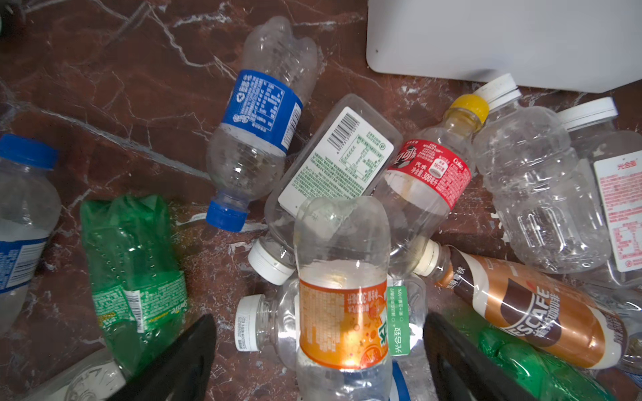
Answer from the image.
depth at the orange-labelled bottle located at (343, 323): 12.2 centimeters.
